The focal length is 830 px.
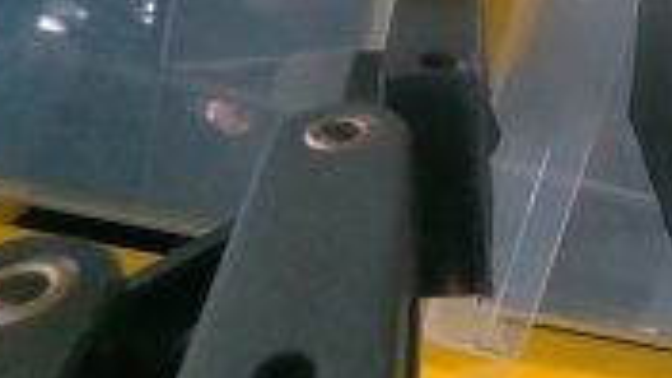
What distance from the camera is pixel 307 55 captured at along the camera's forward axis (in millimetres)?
117

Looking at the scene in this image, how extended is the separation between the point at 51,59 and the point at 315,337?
0.250 feet

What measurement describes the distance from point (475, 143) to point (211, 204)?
0.147 ft

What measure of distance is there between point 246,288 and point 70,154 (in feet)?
0.225

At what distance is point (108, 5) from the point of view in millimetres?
117

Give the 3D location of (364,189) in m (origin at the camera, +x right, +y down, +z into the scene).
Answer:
(0.003, 0.000, 0.074)

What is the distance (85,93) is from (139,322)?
5.6cm

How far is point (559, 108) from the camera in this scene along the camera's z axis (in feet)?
0.331

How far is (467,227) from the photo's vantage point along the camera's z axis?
9.0 centimetres

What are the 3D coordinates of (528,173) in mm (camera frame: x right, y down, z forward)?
(25, -2, 106)

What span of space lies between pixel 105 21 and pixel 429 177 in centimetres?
5.5

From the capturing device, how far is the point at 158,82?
12.1 cm

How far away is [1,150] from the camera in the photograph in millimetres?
125

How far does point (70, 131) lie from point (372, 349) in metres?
0.079

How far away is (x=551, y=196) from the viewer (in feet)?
0.346

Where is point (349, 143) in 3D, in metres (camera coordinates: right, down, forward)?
(0.002, -0.005, 0.081)

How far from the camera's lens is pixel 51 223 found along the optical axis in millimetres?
129

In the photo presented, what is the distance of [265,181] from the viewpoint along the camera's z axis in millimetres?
77
